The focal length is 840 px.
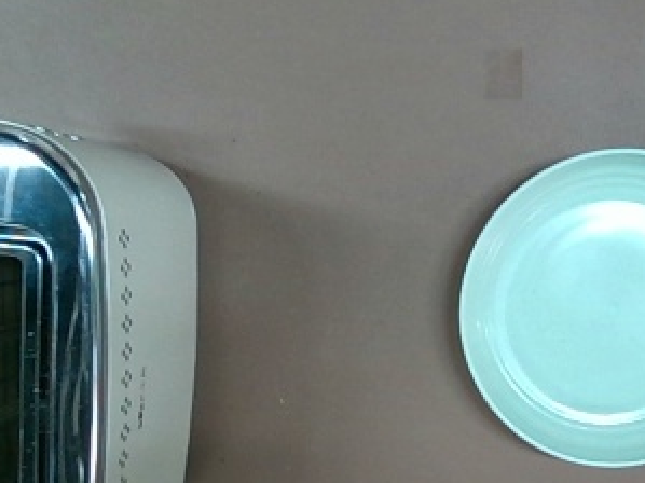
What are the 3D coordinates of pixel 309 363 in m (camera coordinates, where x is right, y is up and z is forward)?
(-0.008, -0.079, 0.543)

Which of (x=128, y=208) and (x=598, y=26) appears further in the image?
(x=598, y=26)

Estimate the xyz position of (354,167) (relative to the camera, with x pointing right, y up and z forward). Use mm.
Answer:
(21, 45, 537)

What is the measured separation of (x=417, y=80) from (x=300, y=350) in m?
0.185

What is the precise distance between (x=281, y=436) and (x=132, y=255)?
0.636 feet

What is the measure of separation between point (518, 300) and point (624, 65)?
6.26 inches

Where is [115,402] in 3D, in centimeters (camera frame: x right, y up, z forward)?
(-9.4, -7.4, 38.8)

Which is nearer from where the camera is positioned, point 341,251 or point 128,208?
point 128,208

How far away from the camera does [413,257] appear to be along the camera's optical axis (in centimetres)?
53.4

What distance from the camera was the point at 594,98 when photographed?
520 mm

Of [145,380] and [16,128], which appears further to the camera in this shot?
[145,380]

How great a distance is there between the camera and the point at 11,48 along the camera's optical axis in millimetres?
555

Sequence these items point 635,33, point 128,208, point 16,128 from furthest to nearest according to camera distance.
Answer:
point 635,33, point 128,208, point 16,128

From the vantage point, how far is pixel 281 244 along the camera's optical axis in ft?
1.780

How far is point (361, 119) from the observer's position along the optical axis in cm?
53.5

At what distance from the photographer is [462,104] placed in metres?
0.529

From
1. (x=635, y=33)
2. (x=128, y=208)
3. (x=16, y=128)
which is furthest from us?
(x=635, y=33)

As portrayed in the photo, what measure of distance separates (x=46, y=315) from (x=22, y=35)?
24.8cm

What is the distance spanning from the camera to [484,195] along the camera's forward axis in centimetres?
52.9

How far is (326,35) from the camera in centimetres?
53.6

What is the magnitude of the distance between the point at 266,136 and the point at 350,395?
0.565ft

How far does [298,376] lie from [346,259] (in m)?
0.082

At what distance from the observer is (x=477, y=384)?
507 mm
